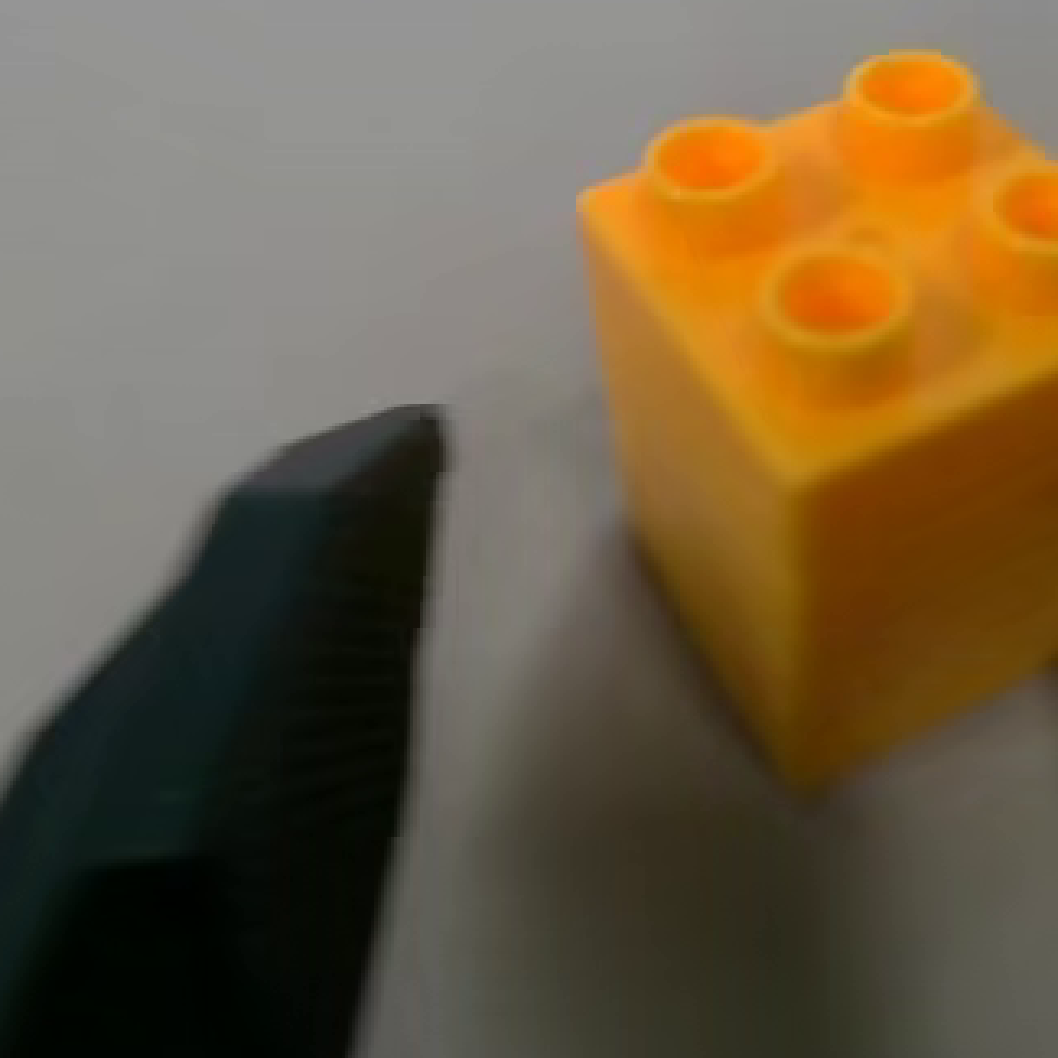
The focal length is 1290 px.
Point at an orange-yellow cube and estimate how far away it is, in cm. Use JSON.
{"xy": [893, 333], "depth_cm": 7.4}
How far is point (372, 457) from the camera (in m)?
0.085
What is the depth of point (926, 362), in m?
0.078
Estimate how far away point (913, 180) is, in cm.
8.9
